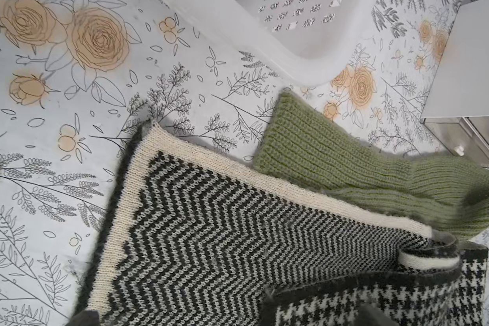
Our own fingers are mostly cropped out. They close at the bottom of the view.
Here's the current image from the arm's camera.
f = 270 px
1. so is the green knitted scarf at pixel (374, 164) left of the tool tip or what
No.
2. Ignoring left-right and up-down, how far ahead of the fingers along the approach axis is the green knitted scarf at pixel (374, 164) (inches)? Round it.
9in from the fingertips.
